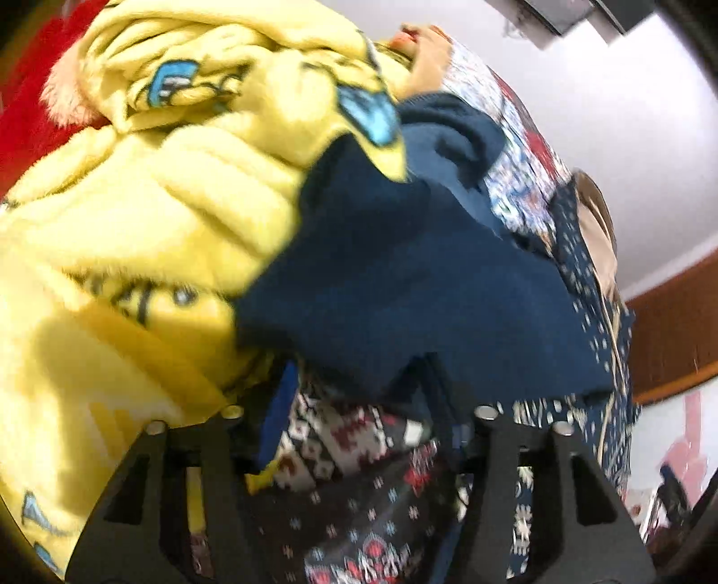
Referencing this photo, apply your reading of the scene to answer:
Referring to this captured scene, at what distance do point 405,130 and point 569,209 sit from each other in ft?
1.162

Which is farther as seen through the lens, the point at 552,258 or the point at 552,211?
the point at 552,211

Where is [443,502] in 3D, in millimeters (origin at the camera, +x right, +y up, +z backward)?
(45, -115, -111)

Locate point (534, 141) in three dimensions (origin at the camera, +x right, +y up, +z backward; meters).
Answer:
(0.322, 0.274, -0.376)

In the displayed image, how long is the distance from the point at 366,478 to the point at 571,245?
14.20 inches

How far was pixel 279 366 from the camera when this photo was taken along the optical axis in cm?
9.5

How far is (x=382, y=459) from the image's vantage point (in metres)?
0.123

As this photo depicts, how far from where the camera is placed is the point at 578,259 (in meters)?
0.275

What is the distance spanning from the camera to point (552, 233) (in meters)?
0.305

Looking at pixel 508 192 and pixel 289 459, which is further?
pixel 508 192

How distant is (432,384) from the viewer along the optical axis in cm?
9.0

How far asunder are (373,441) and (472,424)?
0.256ft

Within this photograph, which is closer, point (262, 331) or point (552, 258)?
point (262, 331)

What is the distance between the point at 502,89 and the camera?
0.285 m

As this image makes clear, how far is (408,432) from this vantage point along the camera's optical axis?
0.138 meters

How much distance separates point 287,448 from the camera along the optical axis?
0.375 feet

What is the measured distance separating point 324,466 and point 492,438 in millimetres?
90

